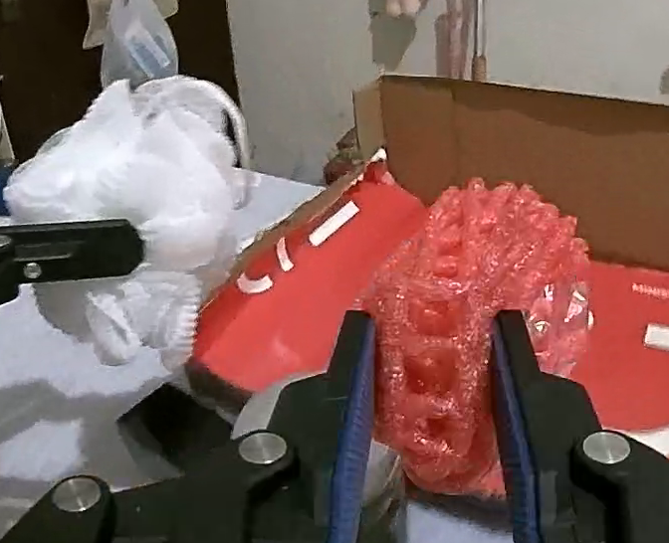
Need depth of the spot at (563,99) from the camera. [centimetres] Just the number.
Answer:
41.4
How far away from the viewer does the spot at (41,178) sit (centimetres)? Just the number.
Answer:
18.6
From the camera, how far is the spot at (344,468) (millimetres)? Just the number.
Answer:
86
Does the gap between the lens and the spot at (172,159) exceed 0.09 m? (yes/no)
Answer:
yes
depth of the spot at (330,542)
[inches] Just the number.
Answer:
2.9
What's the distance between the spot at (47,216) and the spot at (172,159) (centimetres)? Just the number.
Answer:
4.6
